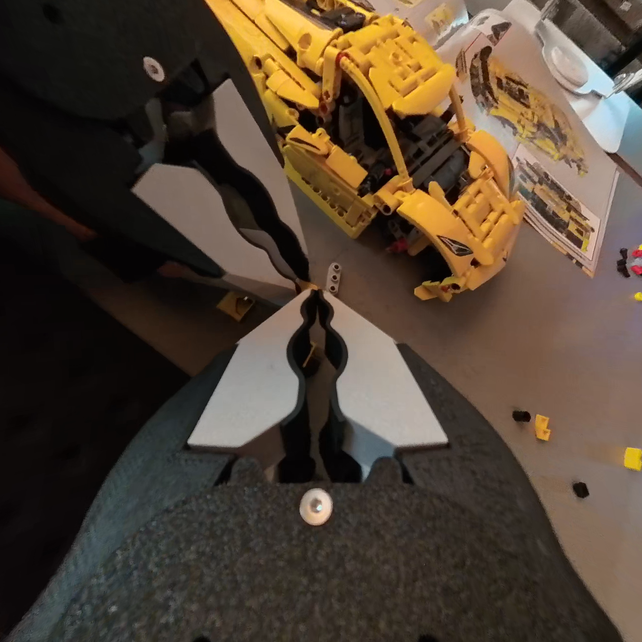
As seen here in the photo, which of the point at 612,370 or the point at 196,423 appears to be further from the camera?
the point at 612,370

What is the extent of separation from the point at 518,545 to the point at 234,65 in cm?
17.0

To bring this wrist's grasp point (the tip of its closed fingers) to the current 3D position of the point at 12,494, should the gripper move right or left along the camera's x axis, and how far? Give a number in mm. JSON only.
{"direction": "left", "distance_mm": 113}

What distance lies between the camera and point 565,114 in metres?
0.315

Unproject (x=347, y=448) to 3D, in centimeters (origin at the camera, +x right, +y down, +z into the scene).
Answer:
(0.7, 3.5, 7.3)

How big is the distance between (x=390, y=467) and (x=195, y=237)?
98mm

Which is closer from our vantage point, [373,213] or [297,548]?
[297,548]

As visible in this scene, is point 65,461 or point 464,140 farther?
point 464,140

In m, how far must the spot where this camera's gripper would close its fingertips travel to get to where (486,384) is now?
0.144

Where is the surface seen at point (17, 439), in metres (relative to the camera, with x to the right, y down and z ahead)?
(-0.117, 0.046, 0.104)

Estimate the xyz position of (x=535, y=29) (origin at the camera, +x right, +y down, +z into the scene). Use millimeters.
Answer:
(287, -391, 361)

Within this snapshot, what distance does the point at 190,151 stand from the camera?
0.378 feet

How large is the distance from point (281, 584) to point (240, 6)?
25.3 cm

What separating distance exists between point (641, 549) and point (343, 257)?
304mm

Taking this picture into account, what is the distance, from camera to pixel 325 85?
15.7 centimetres

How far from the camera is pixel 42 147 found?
68mm

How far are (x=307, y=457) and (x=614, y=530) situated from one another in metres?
0.238

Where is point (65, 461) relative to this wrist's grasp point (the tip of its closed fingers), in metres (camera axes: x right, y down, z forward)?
(-0.100, 0.070, -0.046)

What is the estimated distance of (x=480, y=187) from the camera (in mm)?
186

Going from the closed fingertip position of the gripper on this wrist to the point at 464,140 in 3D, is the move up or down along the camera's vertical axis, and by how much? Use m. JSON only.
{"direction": "up", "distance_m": 0.115}

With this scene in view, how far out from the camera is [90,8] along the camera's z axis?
0.069 meters

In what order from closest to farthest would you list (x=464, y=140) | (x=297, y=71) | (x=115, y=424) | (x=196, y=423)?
(x=196, y=423) < (x=115, y=424) < (x=297, y=71) < (x=464, y=140)

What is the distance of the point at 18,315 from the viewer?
0.377 feet

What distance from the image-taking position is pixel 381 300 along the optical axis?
19.1 centimetres

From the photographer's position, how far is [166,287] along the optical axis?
0.152 meters

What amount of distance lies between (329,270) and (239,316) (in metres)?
0.068

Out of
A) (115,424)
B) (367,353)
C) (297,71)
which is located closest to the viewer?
(367,353)
